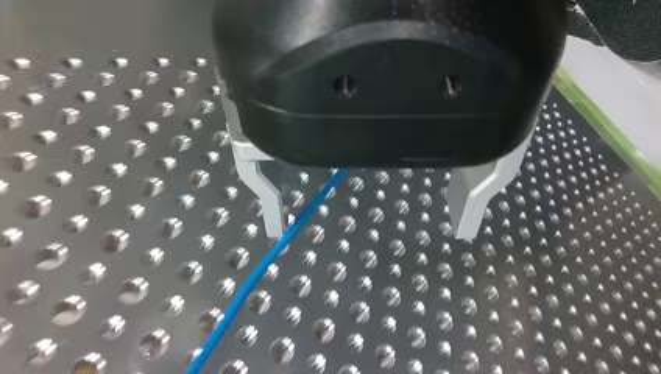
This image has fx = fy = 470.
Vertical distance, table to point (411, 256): 0.0 in.
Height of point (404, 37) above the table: 5.2 in.
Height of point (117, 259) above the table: 0.0 in.
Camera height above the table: 6.3 in.
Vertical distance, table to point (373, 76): 4.9 in.
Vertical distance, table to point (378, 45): 5.1 in.
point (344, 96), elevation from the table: 4.6 in.
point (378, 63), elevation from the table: 4.9 in.
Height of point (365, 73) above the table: 4.9 in.
